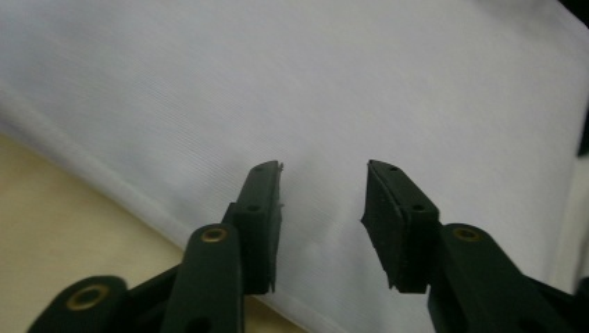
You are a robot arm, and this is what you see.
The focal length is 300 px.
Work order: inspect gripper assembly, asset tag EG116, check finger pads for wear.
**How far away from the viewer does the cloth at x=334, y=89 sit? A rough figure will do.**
about 19cm

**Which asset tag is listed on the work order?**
EG116

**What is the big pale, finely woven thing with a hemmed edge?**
A cloth

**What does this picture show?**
A robot gripper's two dark fingers are held open over a pale cloth lying on a yellowish surface.

